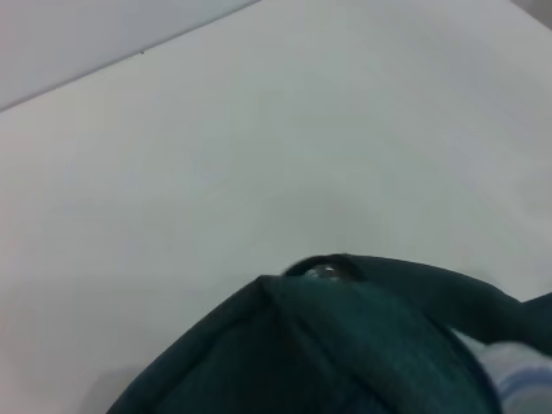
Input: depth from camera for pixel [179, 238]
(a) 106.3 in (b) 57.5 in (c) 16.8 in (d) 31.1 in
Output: c
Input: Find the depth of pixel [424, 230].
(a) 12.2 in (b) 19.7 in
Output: b
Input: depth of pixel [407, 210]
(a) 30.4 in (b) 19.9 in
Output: b
